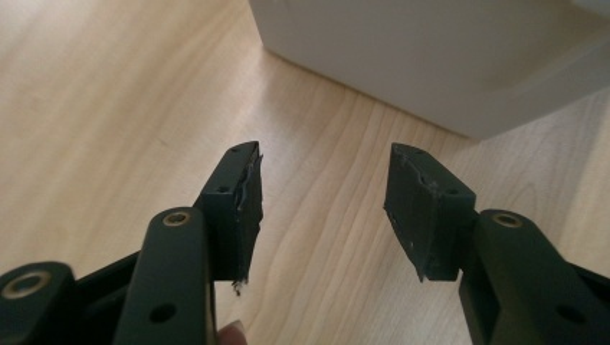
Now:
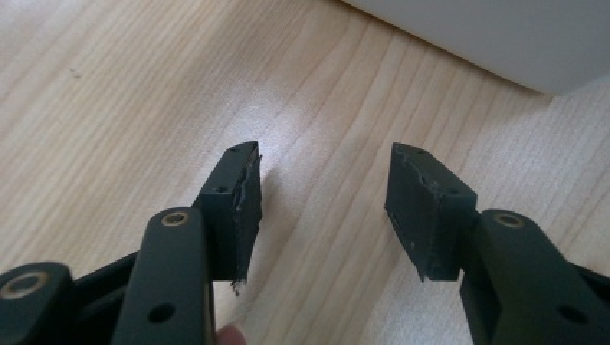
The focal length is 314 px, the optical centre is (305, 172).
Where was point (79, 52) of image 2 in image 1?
[164, 123]
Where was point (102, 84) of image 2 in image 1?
[182, 144]
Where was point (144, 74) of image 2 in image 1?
[210, 136]
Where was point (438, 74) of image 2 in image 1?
[406, 127]
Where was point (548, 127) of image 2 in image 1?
[479, 159]
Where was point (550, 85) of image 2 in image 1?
[475, 135]
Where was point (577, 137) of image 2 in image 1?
[497, 165]
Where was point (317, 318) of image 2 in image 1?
[336, 290]
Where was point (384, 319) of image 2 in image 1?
[379, 288]
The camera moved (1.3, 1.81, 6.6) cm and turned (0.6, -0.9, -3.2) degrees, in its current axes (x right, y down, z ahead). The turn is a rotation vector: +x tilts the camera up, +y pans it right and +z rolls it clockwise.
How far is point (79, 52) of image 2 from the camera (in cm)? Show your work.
In image 1: (164, 123)
Lens distortion: small
Corrected for the turn = (164, 123) rotated by (-0.6, 0.9, 3.2) degrees = (173, 119)
Parallax in x = 173 - 79 = 94 px
Pixels from centre = 173 - 305 = -132 px
Depth = (focal length * move right - pixels from centre * move ahead) / parallax = (314 * 1.3 - (-132) * 6.6) / 94 = (408.2 - (-871.2)) / 94 = 1279.4 / 94 = 13.6 cm
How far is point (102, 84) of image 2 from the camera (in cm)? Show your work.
In image 1: (182, 144)
Lens distortion: small
Corrected for the turn = (182, 144) rotated by (-0.6, 0.9, 3.2) degrees = (189, 141)
Parallax in x = 189 - 102 = 87 px
Pixels from centre = 189 - 305 = -116 px
Depth = (focal length * move right - pixels from centre * move ahead) / parallax = (314 * 1.3 - (-116) * 6.6) / 87 = (408.2 - (-765.6)) / 87 = 1173.8 / 87 = 13.5 cm
